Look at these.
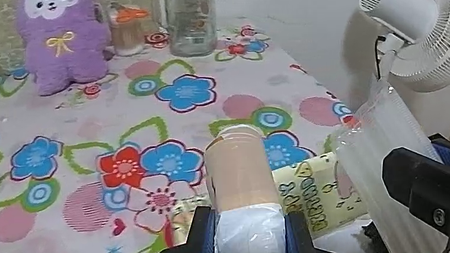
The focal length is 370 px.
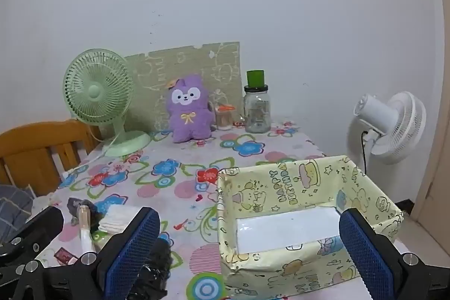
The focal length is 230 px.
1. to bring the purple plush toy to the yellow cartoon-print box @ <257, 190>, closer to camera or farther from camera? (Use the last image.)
closer
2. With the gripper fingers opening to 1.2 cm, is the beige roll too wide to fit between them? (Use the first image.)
yep
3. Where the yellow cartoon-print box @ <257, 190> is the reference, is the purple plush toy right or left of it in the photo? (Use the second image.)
left
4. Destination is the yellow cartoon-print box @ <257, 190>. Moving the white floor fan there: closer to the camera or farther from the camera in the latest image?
closer
